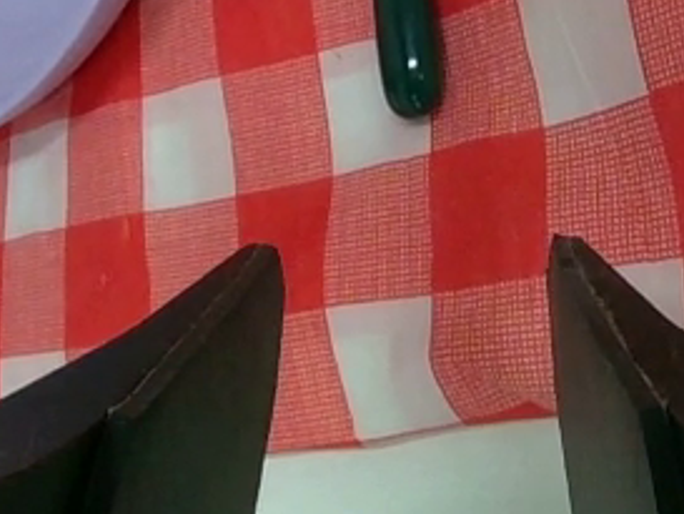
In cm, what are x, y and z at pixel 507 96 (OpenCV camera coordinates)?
(3.6, -3.5, 21.1)

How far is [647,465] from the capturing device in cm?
7.5

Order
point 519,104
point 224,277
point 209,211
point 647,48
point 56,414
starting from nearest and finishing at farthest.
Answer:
point 56,414, point 224,277, point 647,48, point 519,104, point 209,211

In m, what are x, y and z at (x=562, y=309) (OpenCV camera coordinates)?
(0.029, 0.007, 0.129)

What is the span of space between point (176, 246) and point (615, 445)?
0.608ft

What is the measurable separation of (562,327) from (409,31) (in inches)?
4.27

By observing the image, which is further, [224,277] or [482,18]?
[482,18]

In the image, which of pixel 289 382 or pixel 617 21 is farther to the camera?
pixel 289 382

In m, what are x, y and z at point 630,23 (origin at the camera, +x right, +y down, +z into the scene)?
(0.058, -0.047, 0.191)

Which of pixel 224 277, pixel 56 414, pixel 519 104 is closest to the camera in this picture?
pixel 56 414

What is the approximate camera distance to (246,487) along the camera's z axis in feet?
0.423

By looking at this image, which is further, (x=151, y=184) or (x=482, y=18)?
(x=151, y=184)

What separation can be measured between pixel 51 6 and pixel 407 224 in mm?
139

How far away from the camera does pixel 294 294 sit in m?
0.238

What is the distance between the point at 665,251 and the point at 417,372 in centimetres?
6.1

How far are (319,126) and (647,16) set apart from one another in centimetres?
8.6

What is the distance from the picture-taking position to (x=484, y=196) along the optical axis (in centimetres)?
21.2

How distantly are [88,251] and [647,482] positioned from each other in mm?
223

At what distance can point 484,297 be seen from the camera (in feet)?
0.684

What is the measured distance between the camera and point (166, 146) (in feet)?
0.873

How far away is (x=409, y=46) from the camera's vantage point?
0.219 m

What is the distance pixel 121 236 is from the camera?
0.895ft

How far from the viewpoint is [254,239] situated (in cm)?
24.8
